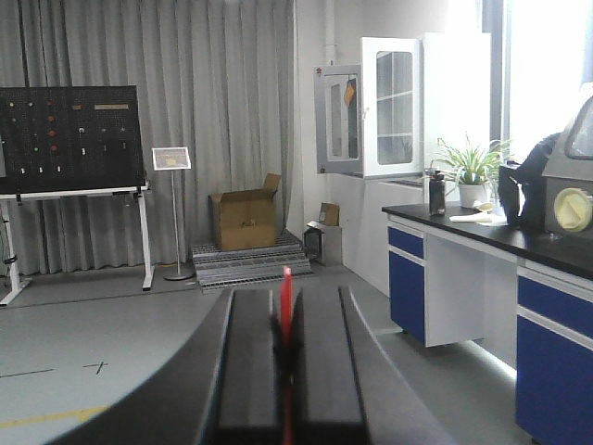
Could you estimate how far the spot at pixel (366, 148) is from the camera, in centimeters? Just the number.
262.3
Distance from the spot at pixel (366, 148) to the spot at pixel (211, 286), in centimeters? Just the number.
177.8
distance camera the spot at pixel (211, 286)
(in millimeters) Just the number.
3663
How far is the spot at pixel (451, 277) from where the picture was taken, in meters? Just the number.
2.324
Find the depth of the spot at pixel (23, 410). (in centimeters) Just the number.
204.3
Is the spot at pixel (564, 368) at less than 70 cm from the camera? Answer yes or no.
no
